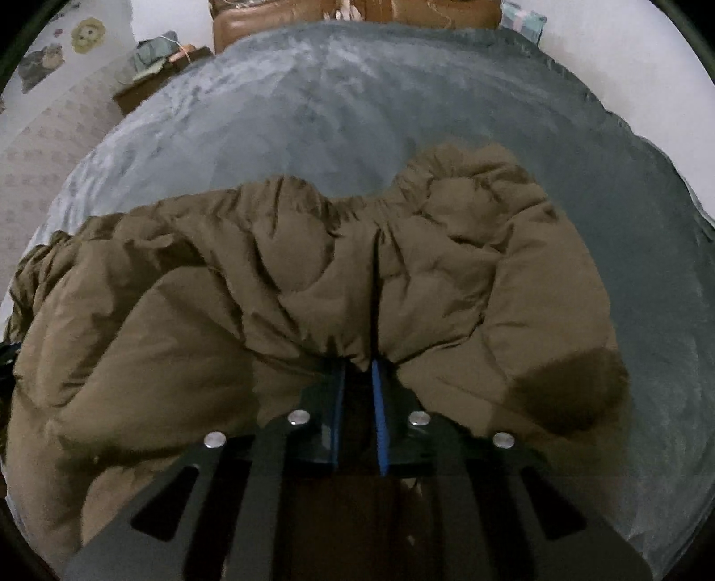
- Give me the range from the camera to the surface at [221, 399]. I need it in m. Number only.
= 0.094
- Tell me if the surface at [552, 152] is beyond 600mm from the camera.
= no
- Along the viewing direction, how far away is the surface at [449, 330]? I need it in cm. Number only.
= 11.1
